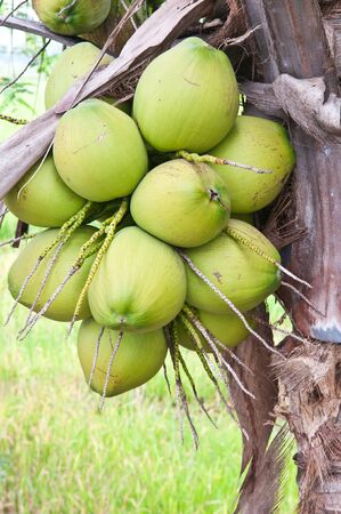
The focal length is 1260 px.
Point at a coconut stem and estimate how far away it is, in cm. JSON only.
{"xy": [98, 260], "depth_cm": 215.3}
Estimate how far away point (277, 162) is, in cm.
225.7
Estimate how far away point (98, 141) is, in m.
2.139
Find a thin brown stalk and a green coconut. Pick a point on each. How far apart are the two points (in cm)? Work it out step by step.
Thin brown stalk: pixel (227, 303), depth ≈ 213.7 cm
Green coconut: pixel (187, 98), depth ≈ 215.3 cm
Offset across the image ≈ 35.5 cm
Depth offset = 215.3 − 213.7 = 1.6 cm
Straight-line distance = √(offset across the image² + depth offset²) = √(35.5² + 1.6²) = 35.5 cm
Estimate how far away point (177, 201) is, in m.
2.113
